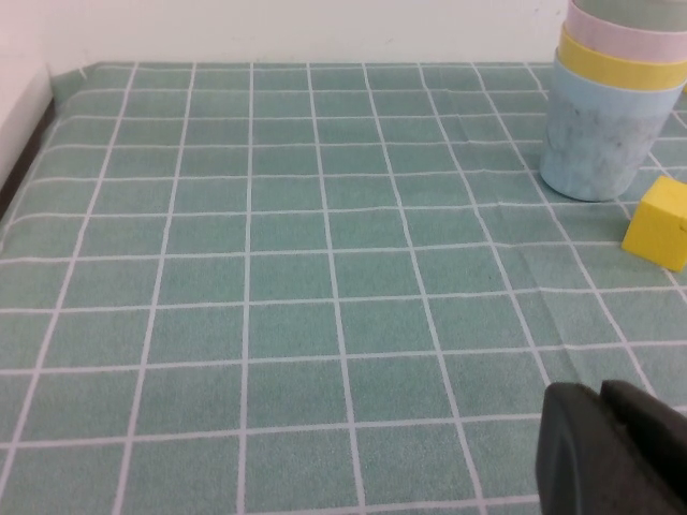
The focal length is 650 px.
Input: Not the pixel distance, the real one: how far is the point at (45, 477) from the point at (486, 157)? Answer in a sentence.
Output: Going straight from the point at (45, 477) to the point at (486, 157) covers 339 mm.
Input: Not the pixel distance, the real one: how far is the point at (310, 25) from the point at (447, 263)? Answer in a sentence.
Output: Going straight from the point at (310, 25) to the point at (447, 263) covers 283 mm.
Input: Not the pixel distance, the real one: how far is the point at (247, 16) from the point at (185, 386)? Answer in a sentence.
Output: Going straight from the point at (247, 16) to the point at (185, 386) covers 358 mm.
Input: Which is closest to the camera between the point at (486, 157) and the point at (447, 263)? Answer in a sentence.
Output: Comparing the point at (486, 157) with the point at (447, 263), the nearer to the camera is the point at (447, 263).
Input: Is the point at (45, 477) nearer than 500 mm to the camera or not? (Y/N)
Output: Y
